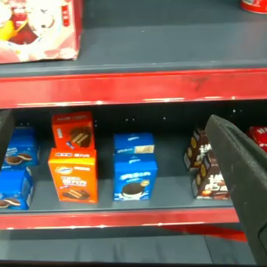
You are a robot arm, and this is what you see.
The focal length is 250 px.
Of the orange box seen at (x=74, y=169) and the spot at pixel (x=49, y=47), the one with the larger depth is the orange box seen at (x=74, y=169).
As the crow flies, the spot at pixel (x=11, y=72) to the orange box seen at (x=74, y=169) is 0.27 m.
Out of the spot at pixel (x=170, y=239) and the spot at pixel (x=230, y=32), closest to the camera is the spot at pixel (x=230, y=32).
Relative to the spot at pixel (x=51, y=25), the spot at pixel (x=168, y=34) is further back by 0.12 m.
